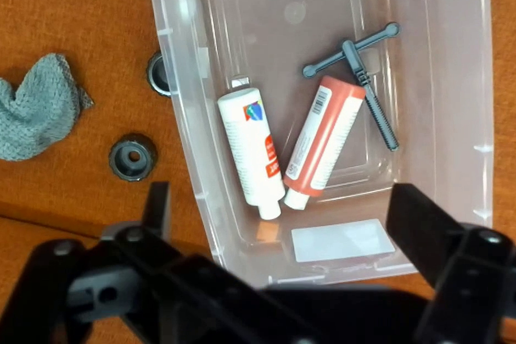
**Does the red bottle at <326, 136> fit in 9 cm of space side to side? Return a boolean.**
True

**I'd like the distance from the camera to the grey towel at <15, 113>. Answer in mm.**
481 mm from the camera.

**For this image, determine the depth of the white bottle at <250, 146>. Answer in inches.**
Looks like 19.3 in.

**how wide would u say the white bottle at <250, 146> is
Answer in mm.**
53 mm or so.

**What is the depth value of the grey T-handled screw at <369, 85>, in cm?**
It's 47.8 cm away.

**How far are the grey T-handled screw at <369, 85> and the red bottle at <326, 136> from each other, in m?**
Around 0.081 m, point to point.

